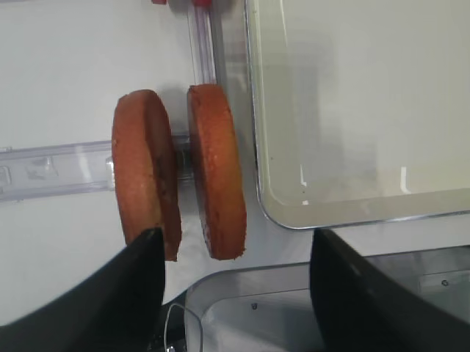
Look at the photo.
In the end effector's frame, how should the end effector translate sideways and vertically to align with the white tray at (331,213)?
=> right 0.068m; down 0.059m
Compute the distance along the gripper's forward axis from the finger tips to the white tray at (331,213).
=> 0.120m
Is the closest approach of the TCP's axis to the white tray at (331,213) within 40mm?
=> no
